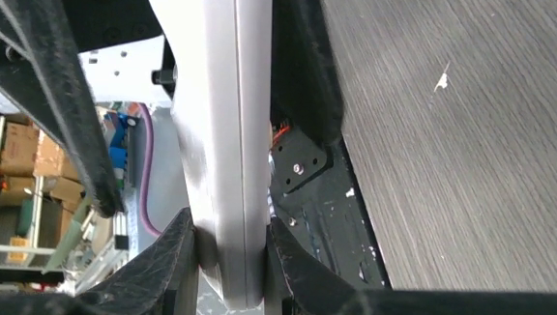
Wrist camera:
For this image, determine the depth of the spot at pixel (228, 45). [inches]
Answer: Approximately 3.4 inches
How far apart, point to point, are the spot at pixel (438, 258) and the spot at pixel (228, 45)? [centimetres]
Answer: Approximately 26.5 centimetres
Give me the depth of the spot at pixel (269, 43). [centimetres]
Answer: Approximately 9.0 centimetres
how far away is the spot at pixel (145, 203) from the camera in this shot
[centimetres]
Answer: Approximately 69.1 centimetres
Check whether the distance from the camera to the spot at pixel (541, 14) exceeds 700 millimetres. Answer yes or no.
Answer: No
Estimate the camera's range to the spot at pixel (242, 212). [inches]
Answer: Approximately 4.3 inches
